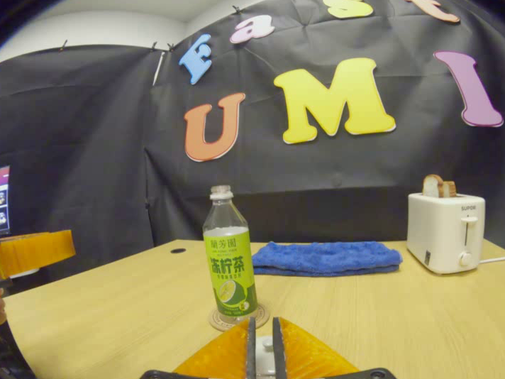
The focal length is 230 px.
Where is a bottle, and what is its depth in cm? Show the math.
Location: (225, 230)
Edge pixels: (207, 257), (250, 251)
Span in pixels = √((250 − 207)² + (257 − 251)²) = 43 px
Real span ≈ 5.4 cm
Distance from the camera = focal length × real span / span in pixels = 230 × 5.4 / 43 = 28.9 cm
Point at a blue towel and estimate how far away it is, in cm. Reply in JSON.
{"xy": [333, 258], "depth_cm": 45.8}
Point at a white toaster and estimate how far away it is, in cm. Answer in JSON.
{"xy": [443, 218], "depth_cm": 30.3}
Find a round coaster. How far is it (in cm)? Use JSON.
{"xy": [260, 314], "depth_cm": 30.3}
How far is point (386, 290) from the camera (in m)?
0.323
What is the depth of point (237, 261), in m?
0.270
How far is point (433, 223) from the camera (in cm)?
33.5
